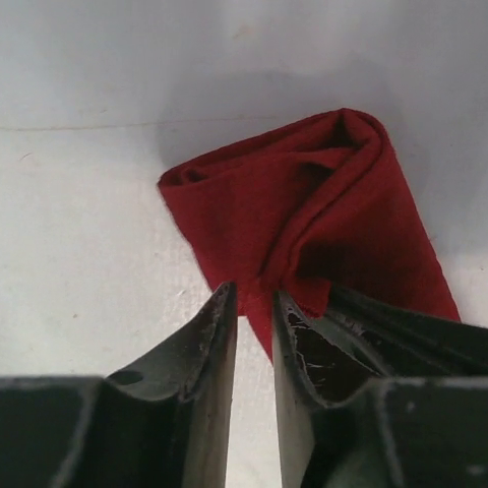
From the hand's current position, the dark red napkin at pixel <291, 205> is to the right.
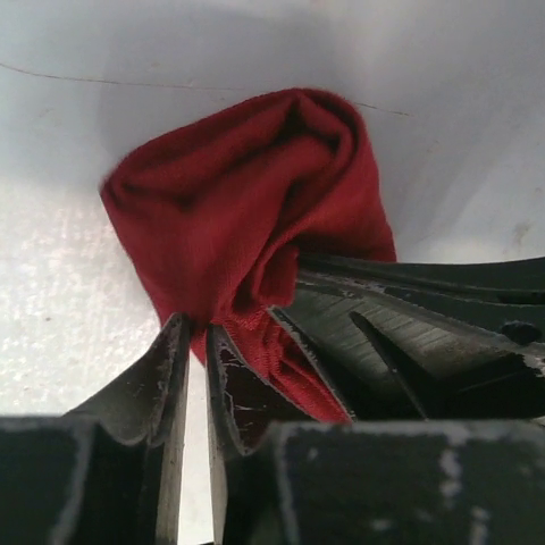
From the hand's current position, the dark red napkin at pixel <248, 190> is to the right.
